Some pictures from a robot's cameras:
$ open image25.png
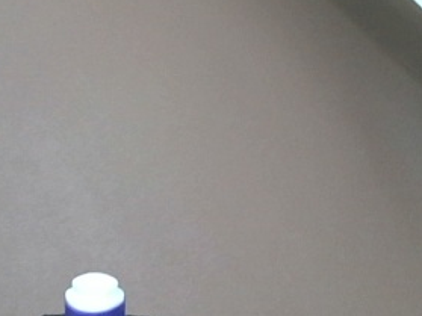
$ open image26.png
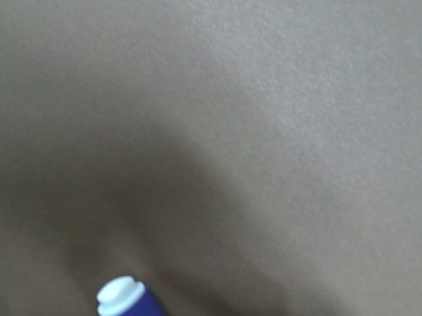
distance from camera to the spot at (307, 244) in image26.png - 14.7 centimetres
